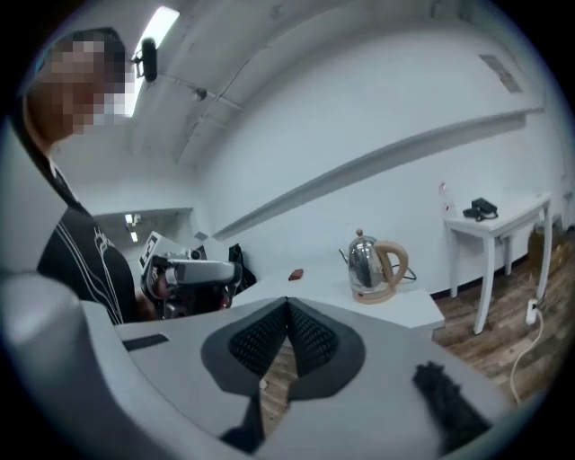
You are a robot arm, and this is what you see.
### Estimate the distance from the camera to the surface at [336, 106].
0.94 m

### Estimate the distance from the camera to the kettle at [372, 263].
0.36 m

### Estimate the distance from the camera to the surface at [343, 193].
1.18 m

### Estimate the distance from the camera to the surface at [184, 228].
3.05 m

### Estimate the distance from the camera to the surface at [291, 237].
1.52 m

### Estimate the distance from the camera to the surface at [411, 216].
0.90 m

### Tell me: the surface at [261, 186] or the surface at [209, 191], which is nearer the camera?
the surface at [261, 186]

